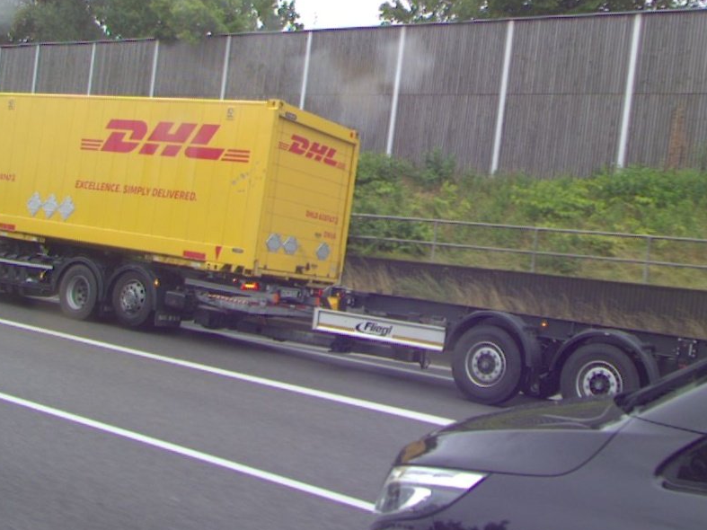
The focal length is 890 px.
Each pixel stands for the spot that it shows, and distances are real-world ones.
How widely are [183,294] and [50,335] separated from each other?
2.40 metres

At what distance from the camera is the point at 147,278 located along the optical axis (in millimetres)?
15781

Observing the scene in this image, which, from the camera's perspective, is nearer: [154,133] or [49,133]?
[154,133]

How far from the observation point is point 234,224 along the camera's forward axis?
1446 cm

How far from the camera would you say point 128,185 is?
51.8 feet

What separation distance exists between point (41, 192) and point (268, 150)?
5321 millimetres

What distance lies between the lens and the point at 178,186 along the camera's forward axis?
15.1 meters

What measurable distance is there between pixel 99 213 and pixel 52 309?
2981mm

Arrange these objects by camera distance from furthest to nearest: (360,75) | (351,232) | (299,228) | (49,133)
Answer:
(360,75), (49,133), (351,232), (299,228)

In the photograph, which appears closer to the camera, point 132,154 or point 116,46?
point 132,154

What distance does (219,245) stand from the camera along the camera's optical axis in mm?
14566

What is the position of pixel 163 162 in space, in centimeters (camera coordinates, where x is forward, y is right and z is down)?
(1538, -326, -169)

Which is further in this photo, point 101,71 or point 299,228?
point 101,71

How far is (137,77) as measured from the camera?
122 ft

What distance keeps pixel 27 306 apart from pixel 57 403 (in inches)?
416

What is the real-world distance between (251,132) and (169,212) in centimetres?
206

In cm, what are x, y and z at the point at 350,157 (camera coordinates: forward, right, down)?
(1467, -5, -171)

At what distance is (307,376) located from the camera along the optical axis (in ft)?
40.5

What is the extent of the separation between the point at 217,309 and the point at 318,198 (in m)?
2.51

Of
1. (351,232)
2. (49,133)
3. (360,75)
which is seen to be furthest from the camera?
(360,75)

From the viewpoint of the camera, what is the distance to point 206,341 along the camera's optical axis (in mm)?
15560

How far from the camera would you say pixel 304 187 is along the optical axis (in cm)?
1377

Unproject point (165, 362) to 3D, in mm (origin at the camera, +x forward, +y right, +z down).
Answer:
(11895, -2497, 1246)
